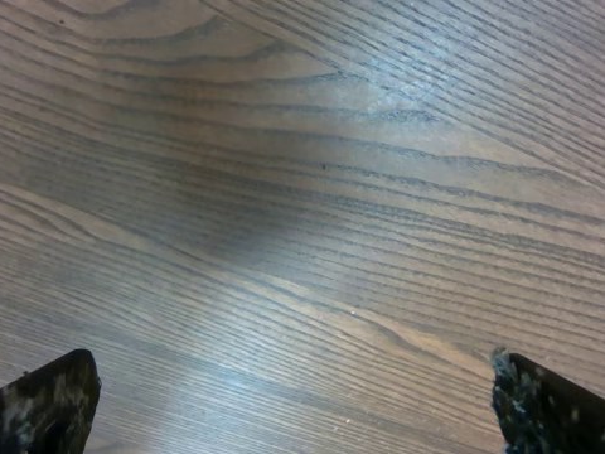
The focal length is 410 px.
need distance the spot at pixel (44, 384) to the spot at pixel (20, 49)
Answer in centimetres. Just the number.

18.9

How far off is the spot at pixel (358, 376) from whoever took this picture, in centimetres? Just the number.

26.9

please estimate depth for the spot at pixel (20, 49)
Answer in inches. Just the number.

7.7

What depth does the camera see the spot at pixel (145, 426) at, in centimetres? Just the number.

28.0

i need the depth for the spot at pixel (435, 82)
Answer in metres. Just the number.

0.207

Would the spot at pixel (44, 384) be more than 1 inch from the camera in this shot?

yes

